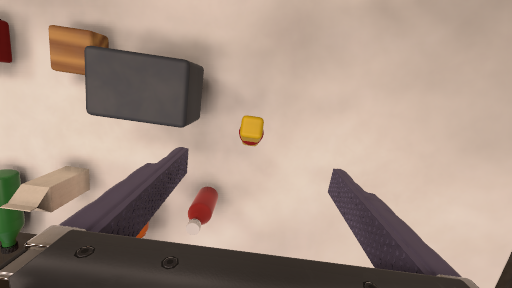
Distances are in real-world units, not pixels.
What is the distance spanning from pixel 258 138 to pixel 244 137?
1.8 cm

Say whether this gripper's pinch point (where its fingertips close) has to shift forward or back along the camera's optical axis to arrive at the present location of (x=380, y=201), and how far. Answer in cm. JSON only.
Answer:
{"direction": "back", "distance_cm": 5.7}

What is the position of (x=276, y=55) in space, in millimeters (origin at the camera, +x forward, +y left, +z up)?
(524, -47, 201)

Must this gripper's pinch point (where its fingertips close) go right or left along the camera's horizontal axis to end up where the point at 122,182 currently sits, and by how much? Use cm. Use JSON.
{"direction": "left", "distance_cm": 7.7}

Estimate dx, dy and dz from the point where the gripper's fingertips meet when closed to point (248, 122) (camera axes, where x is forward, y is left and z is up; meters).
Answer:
(0.074, 0.012, 0.050)

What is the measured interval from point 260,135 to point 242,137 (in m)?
0.026

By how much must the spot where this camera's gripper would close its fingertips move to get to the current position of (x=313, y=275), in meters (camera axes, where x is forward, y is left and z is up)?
(-0.138, -0.014, -0.015)

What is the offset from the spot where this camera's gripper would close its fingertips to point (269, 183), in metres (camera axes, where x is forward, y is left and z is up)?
(0.391, -0.032, -0.079)

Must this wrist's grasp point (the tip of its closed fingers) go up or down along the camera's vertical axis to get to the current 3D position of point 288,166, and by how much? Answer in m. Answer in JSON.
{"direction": "down", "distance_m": 0.033}

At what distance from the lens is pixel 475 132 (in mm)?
562

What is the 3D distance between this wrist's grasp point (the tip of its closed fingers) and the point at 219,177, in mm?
405

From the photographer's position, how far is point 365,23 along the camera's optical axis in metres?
0.507

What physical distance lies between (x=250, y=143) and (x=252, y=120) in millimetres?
56

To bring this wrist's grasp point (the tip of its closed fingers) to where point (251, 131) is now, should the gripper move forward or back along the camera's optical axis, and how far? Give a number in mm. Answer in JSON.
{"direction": "forward", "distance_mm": 73}

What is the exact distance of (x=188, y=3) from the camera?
50.1cm

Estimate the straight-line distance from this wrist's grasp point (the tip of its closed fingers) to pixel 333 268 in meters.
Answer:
0.137

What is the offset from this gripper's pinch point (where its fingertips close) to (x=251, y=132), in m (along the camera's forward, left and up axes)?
(0.073, 0.009, 0.038)

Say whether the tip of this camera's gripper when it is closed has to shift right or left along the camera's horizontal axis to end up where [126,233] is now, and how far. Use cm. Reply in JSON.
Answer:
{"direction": "left", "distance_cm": 6.6}

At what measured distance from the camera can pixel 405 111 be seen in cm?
55.1

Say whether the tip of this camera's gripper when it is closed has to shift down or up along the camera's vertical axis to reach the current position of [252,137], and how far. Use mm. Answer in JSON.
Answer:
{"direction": "up", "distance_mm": 32}
